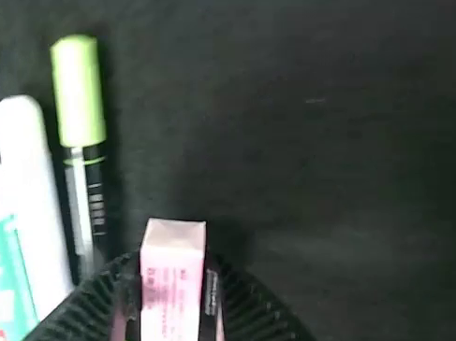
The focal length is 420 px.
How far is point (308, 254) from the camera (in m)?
0.14
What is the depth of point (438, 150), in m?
0.12
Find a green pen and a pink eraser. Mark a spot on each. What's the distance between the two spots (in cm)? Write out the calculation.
Green pen: at (76, 70), depth ≈ 10.7 cm
Pink eraser: at (173, 247), depth ≈ 11.8 cm
Gap in the image plane ≈ 5.2 cm
Depth gap = 11.8 − 10.7 = 1.1 cm
Total distance = √(gap in the image plane² + depth gap²) = √(5.2² + 1.1²) = 5.3 cm
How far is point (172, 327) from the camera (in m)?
0.13
